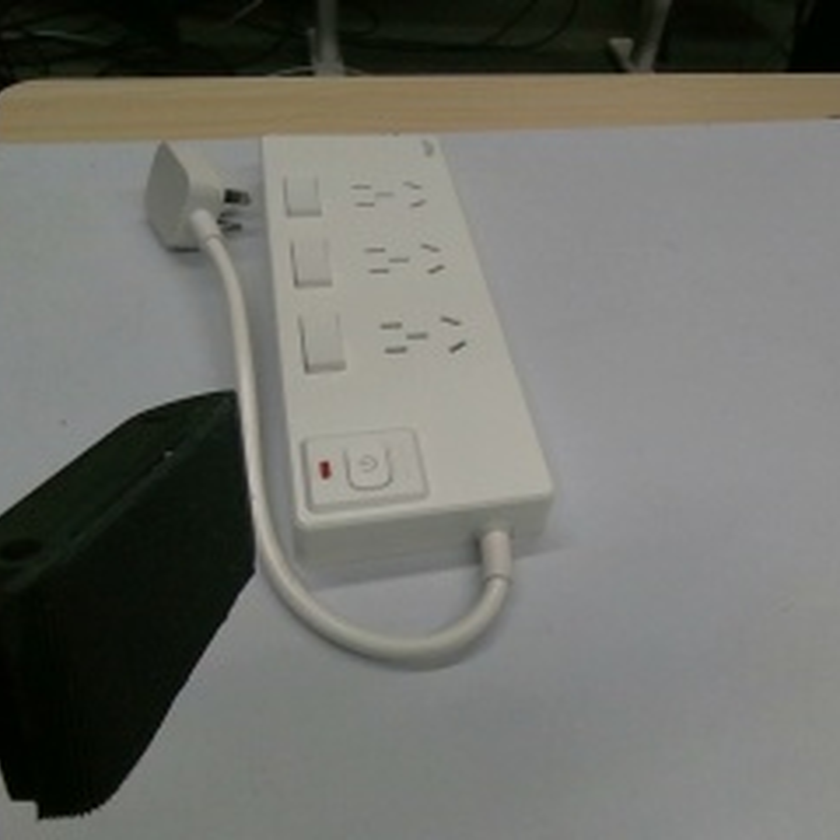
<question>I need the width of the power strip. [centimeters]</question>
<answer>8.1 cm</answer>
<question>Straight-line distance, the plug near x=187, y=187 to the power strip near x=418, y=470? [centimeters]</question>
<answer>16.2 cm</answer>
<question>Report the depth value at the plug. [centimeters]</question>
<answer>30.6 cm</answer>
